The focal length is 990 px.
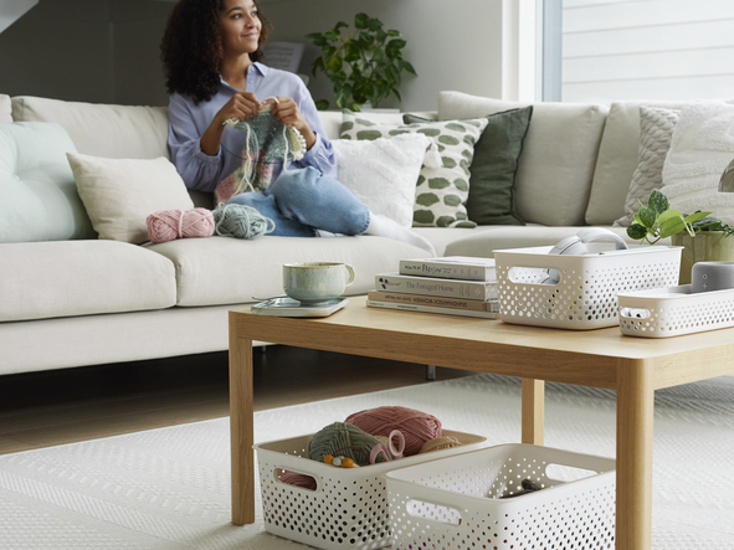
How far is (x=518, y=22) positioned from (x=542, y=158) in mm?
1067

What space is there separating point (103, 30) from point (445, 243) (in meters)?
4.89

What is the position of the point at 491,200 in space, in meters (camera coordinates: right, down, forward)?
(0.46, -0.28, 3.70)

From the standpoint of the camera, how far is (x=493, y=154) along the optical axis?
3741 mm

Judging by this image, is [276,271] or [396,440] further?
[276,271]

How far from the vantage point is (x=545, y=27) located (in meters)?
4.64

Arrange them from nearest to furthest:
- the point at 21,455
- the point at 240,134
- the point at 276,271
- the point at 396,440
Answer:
the point at 396,440 → the point at 21,455 → the point at 276,271 → the point at 240,134

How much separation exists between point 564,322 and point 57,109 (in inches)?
89.8

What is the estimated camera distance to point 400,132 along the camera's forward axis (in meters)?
3.71

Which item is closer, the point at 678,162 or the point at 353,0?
the point at 678,162

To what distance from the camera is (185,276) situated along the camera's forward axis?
2.56 metres

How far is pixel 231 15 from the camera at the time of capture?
11.2ft

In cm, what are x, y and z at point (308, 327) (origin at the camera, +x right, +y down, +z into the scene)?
(-9, 8, 156)

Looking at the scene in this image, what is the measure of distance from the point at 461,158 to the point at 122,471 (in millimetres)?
2047

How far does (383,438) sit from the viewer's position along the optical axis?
1.64m

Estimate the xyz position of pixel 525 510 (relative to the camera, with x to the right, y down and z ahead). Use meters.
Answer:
(0.22, 0.32, 1.36)

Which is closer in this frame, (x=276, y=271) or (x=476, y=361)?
(x=476, y=361)

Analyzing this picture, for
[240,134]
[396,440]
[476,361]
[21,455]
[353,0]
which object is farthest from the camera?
[353,0]

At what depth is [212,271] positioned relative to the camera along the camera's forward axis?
2618 mm

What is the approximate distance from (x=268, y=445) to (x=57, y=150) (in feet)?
5.29

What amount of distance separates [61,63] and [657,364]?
22.3 feet

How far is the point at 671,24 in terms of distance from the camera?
14.1 ft

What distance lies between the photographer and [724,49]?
4.16m
